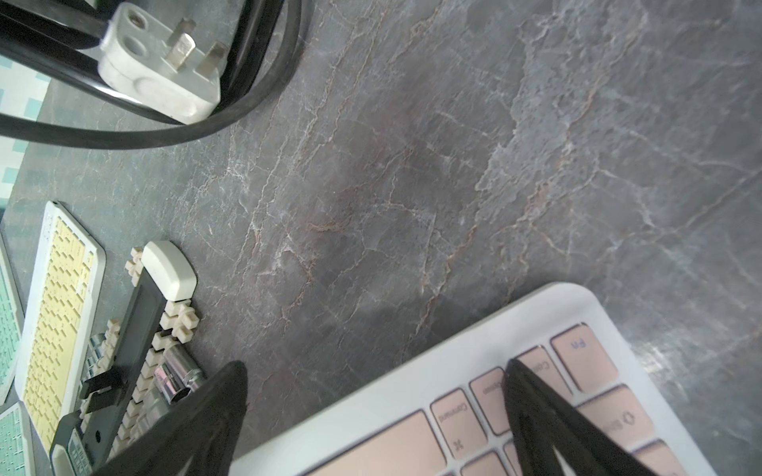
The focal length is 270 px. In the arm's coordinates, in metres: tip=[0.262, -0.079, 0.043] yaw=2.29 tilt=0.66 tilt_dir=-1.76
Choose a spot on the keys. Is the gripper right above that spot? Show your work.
Keys: pixel (371, 444)
Going straight down, the gripper lands at: (410, 345)
Error right in the picture ≈ -0.005 m
Error up in the picture ≈ -0.025 m
Picture right, in the arm's axes = (cos(yaw), sin(yaw)) = (cos(2.29), sin(2.29)) = (-0.659, 0.752)
Picture up, in the arm's axes = (-sin(yaw), cos(yaw)) = (-0.752, -0.659)
Move = error right × picture right + error up × picture up = -0.005 × (-0.659, 0.752) + (-0.025) × (-0.752, -0.659) = (0.022, 0.013) m
Target = tip + move = (0.262, -0.079) + (0.022, 0.013) = (0.284, -0.066) m
Distance to move = √(0.022² + 0.013²) = 0.026 m
Lined up (within 0.02 m)? 0.026 ≥ 0.02, so no
